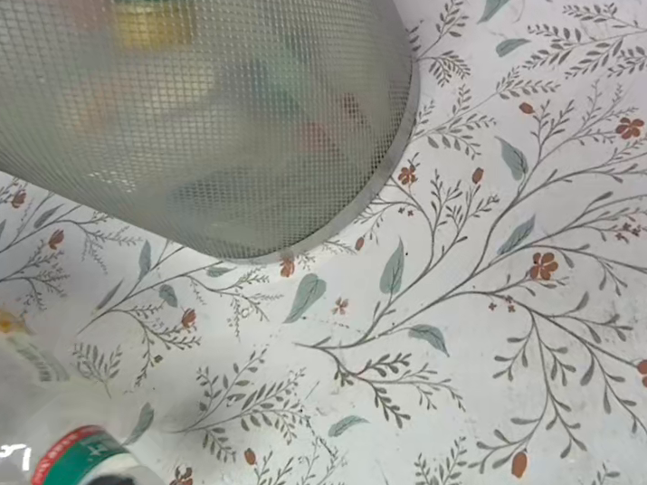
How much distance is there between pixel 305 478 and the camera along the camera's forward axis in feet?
1.172

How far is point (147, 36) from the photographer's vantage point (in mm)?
245

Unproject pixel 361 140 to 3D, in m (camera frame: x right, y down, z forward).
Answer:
(0.025, -0.057, 0.357)

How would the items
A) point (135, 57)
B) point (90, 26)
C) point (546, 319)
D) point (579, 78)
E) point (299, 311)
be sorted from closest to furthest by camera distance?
point (90, 26) < point (135, 57) < point (546, 319) < point (579, 78) < point (299, 311)

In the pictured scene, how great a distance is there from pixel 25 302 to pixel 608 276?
439mm

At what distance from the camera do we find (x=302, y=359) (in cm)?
38.3

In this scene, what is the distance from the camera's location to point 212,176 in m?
0.312

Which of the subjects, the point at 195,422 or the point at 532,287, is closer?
the point at 532,287

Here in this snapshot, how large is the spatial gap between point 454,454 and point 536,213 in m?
0.129

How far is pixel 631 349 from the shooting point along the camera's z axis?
0.937 ft

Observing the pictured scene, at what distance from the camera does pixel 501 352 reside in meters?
0.320

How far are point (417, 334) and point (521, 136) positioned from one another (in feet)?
0.419

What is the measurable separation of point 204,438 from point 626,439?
0.245 m

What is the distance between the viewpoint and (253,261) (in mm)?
415

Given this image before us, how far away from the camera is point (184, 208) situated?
1.090 ft

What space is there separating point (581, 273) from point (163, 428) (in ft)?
0.895

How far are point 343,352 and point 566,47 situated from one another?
22.5 centimetres

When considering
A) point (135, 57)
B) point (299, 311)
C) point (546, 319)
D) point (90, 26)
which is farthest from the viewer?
point (299, 311)

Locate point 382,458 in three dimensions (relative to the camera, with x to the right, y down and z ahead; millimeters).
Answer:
(35, 106, 337)

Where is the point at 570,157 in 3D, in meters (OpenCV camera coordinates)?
(0.145, -0.046, 0.332)

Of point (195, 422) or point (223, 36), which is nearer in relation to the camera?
point (223, 36)

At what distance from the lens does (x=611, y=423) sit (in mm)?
281

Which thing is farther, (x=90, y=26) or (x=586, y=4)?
(x=586, y=4)
